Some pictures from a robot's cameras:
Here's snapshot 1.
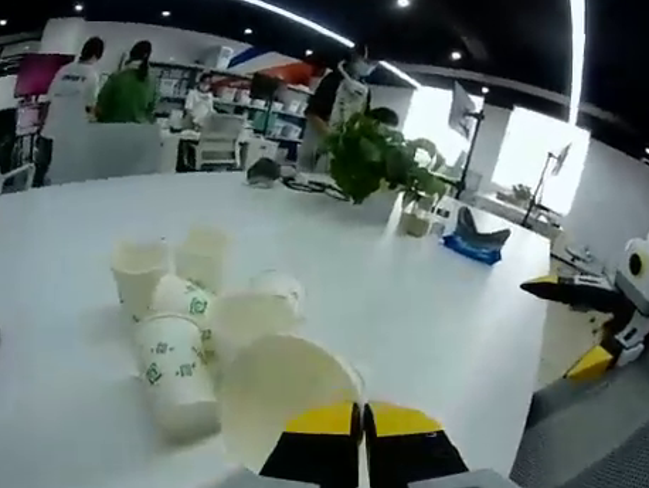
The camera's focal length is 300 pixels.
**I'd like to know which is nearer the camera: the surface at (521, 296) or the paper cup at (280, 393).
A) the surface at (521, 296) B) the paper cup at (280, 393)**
B

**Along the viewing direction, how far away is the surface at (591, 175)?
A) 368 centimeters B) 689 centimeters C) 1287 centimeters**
A

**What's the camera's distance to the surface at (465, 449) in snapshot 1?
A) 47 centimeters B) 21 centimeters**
B

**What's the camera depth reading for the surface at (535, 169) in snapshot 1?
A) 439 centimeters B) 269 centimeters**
A

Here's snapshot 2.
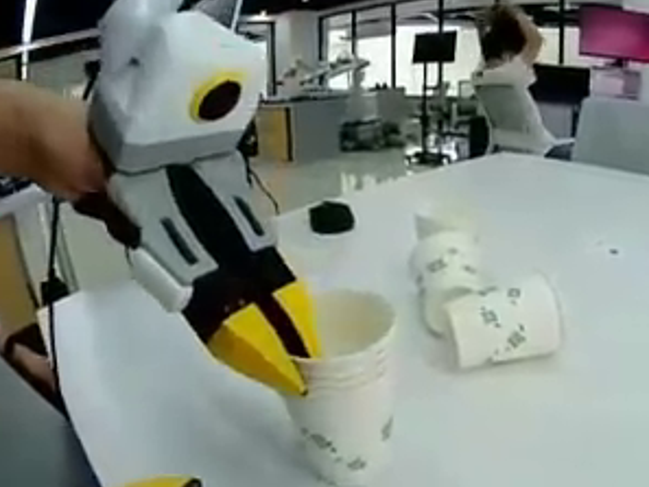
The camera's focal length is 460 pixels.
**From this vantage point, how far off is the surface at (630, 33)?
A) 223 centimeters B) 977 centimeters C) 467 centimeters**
A

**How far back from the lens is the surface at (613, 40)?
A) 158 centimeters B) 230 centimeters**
B

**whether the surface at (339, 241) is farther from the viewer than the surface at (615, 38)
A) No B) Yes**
A

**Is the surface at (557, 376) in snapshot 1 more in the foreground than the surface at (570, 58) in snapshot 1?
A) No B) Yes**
B

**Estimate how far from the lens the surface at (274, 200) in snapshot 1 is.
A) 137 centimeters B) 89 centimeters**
B

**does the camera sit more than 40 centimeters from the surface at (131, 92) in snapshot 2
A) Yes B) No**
B

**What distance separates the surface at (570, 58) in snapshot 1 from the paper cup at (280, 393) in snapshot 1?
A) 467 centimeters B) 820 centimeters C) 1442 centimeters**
A

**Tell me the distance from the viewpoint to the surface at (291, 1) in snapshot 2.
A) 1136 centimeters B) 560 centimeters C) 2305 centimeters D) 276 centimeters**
B

